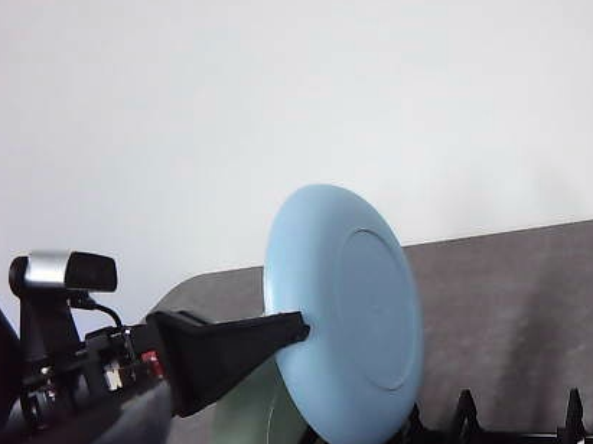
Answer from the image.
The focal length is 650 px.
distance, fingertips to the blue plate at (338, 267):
30.5 cm
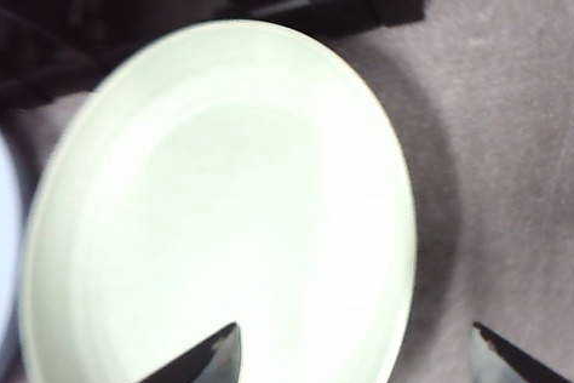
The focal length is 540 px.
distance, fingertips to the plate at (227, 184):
14.9 cm
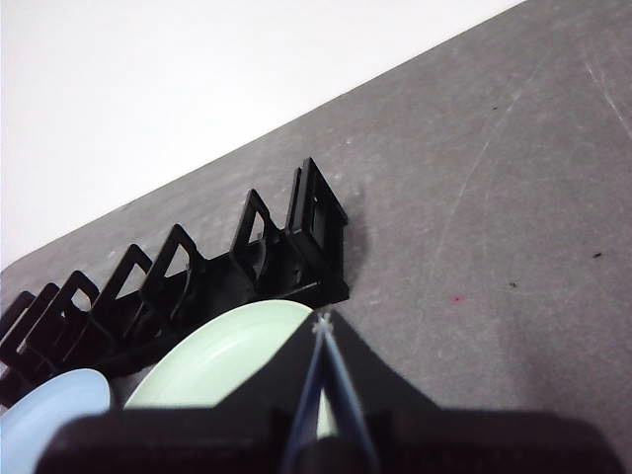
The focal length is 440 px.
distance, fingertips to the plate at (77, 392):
39.1 cm
